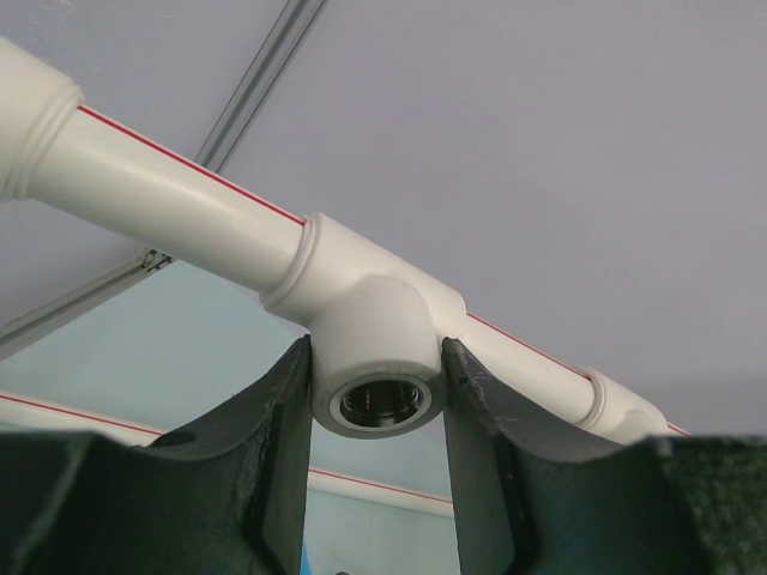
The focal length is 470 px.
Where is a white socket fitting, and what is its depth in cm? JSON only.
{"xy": [379, 318], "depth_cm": 13.9}
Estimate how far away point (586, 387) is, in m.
0.217
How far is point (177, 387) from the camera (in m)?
0.524
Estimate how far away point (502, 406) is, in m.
0.093
